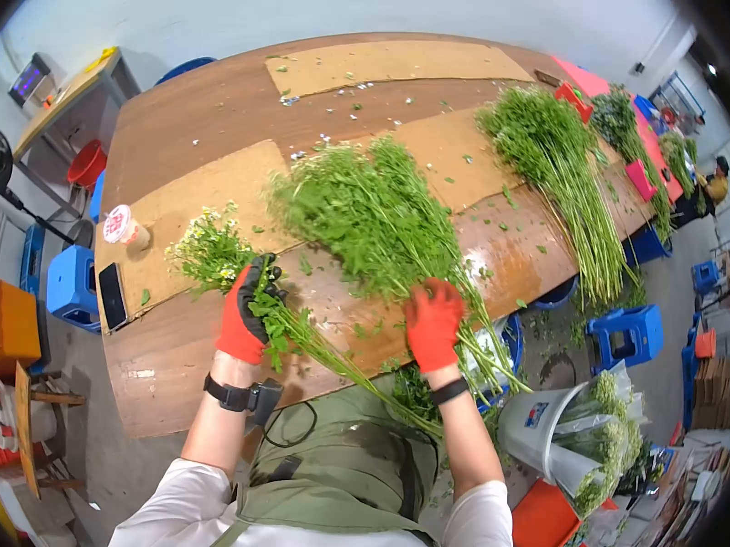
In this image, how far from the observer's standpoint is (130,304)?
464mm

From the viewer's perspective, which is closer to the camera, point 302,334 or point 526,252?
point 302,334

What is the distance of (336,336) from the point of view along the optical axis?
0.53 metres

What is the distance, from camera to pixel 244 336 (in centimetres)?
32.4

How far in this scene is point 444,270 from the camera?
1.849 feet

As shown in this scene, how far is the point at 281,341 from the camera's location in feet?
1.22

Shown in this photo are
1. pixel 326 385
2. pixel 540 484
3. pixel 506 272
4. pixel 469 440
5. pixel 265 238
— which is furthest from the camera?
pixel 540 484

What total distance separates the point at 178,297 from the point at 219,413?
1.070 feet

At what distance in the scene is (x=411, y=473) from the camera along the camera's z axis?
1.406 ft

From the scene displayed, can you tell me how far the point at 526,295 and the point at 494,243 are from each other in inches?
5.91

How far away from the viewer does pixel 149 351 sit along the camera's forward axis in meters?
0.46

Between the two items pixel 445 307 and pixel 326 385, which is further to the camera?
pixel 326 385

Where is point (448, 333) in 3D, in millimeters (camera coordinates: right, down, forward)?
(139, 98, 443)

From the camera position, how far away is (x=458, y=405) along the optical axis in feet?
1.25

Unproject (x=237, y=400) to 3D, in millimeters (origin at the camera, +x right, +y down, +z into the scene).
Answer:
(-165, 167, 312)

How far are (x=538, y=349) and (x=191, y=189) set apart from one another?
1738 millimetres

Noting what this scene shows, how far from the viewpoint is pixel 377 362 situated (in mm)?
528

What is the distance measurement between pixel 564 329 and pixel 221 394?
1811 mm

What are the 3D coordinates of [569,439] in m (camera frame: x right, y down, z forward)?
(0.878, 0.687, 0.783)

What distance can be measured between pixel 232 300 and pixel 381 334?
297 millimetres

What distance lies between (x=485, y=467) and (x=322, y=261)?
47.9cm

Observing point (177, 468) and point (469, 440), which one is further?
point (469, 440)

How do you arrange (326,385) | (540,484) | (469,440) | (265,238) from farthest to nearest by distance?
1. (540,484)
2. (265,238)
3. (326,385)
4. (469,440)
